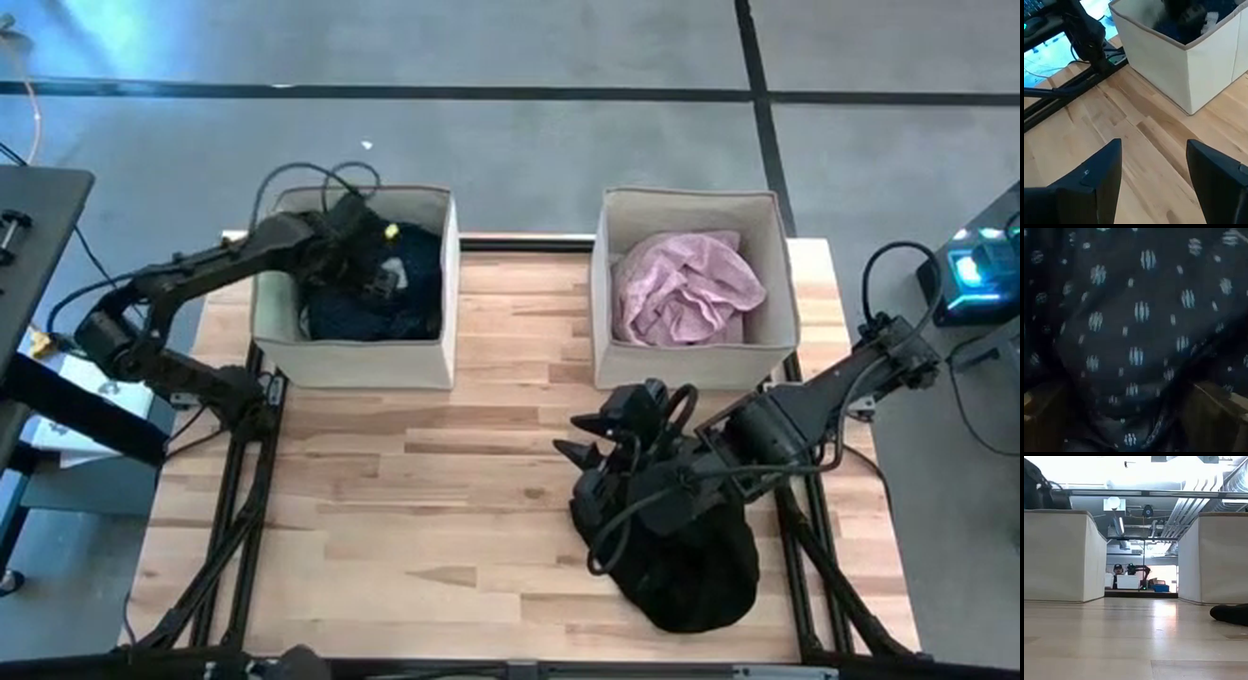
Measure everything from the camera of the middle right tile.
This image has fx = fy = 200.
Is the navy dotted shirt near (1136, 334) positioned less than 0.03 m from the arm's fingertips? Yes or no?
No.
